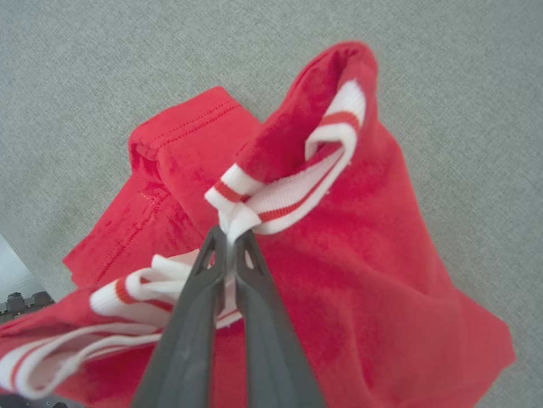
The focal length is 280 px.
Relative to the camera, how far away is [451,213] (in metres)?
0.183

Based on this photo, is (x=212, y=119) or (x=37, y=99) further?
(x=37, y=99)

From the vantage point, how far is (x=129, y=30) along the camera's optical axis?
192 millimetres

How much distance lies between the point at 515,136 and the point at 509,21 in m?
0.093

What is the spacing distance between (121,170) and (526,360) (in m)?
0.285

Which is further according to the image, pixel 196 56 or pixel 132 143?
pixel 196 56

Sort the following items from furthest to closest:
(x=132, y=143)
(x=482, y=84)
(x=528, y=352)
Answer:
(x=482, y=84), (x=528, y=352), (x=132, y=143)

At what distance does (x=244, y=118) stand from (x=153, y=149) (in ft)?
0.188

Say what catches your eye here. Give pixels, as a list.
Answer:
- striped band (291, 198)

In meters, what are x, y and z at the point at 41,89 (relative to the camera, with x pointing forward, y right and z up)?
(0.190, -0.177, 0.089)

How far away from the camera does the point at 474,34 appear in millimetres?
205

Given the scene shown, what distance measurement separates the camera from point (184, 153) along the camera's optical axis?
14.9 centimetres

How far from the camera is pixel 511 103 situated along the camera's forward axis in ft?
0.649

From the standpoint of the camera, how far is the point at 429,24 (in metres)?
0.202

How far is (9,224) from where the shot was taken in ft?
0.614

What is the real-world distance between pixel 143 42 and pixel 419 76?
0.194 metres

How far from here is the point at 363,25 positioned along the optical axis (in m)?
0.197

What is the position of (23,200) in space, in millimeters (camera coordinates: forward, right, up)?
(187, -188, 3)
